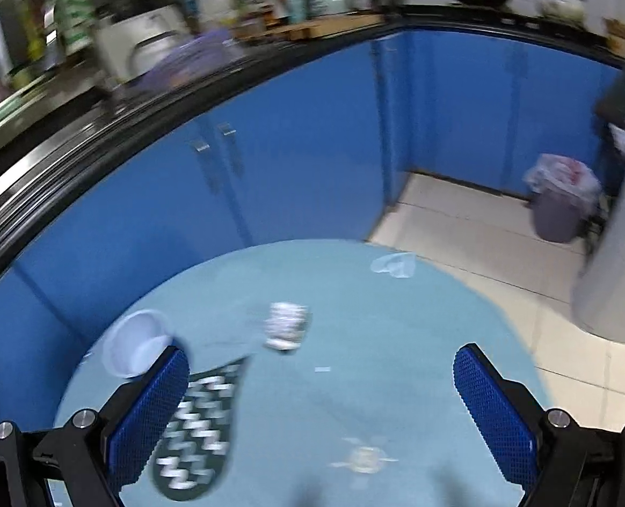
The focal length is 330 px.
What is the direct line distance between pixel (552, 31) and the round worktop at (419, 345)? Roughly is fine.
It comes to 1549 millimetres.
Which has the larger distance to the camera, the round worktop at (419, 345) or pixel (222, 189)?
It's pixel (222, 189).
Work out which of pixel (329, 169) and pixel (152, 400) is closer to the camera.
That would be pixel (152, 400).
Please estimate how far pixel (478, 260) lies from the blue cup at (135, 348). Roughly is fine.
Estimated: 1164 millimetres.
